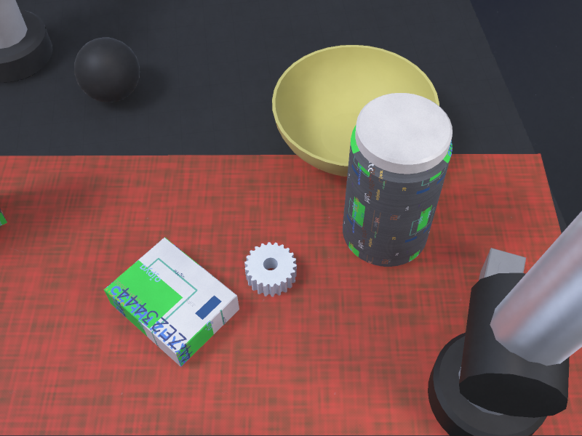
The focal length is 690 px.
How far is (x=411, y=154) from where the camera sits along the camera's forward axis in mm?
501

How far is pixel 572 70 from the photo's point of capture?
1796 mm

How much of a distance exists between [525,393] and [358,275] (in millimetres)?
208

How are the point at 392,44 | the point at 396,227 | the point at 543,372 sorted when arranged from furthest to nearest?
the point at 392,44, the point at 396,227, the point at 543,372

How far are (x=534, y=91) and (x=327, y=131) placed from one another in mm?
1225

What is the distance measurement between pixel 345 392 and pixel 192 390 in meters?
0.12

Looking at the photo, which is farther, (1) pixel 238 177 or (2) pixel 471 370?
(1) pixel 238 177

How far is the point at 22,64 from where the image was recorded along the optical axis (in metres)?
0.74

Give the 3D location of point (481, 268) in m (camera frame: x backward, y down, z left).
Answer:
(-0.618, 0.046, -0.171)

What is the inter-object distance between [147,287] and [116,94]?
23.3 centimetres

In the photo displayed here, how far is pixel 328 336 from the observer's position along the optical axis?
0.58 m

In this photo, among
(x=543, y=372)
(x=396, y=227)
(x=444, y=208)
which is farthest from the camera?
(x=444, y=208)

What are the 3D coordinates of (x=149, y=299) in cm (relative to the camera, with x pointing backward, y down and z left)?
(-57.4, 6.8, 11.8)

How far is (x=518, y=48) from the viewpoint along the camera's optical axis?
1847 mm

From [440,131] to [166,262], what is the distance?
25.6cm

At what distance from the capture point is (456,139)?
70.5 cm

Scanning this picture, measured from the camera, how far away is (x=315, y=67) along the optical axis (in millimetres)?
712

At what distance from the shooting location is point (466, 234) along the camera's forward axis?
2.097ft

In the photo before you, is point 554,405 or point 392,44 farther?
point 392,44

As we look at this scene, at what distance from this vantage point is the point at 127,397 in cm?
55.4

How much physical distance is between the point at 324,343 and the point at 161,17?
458 mm

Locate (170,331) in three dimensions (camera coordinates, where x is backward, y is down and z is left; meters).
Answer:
(-0.557, 0.092, 0.098)
